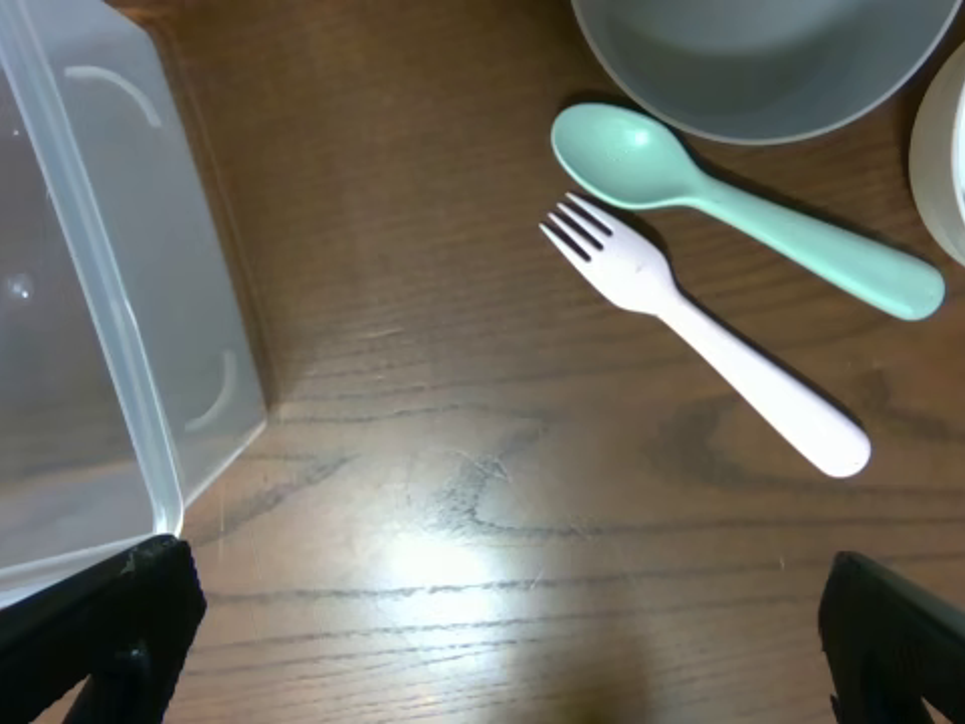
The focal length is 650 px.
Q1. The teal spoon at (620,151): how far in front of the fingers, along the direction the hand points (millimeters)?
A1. 174

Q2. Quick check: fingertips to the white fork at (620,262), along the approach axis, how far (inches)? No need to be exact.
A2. 7

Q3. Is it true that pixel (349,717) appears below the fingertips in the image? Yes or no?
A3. Yes

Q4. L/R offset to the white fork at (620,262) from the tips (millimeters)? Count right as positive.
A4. 44

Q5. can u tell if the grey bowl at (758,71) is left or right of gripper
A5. right

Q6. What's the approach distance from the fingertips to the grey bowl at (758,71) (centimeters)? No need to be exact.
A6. 19

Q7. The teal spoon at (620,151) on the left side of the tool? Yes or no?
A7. No

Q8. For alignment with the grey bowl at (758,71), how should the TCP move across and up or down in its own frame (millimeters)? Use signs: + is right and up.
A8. 93, 68

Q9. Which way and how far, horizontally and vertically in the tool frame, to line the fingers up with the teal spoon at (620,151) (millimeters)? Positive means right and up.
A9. 42, 41

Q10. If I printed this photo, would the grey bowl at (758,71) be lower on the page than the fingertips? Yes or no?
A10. No

